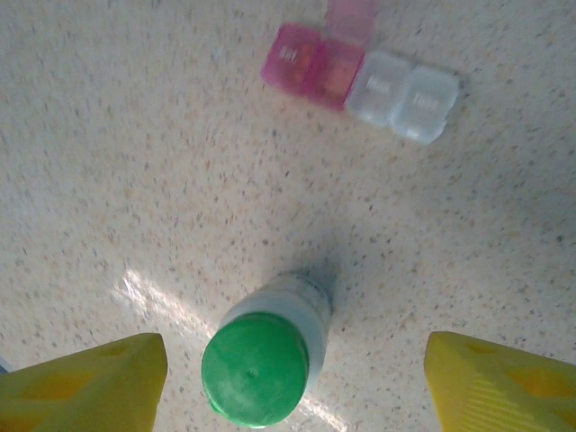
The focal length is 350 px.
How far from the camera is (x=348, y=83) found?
212mm

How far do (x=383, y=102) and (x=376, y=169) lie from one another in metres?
0.043

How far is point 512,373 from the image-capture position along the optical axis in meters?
0.070

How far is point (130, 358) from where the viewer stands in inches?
3.01

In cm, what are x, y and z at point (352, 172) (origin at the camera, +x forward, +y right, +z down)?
(23.2, 4.1, -3.1)

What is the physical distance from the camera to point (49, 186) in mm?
268

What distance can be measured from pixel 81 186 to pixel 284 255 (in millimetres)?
163

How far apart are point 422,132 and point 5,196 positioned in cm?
31.0

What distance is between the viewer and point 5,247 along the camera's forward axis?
0.893 ft

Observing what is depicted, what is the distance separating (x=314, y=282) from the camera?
0.227 meters

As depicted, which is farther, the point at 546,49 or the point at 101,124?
the point at 101,124

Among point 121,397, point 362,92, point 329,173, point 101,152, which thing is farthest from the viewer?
point 101,152

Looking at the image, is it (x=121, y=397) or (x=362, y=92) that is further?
(x=362, y=92)

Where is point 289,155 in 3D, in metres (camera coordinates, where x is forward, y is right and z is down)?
(0.239, 0.000, -0.044)

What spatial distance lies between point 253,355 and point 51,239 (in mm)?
219

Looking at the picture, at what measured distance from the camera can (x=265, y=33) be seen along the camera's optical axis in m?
0.244

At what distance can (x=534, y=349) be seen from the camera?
21.0 centimetres
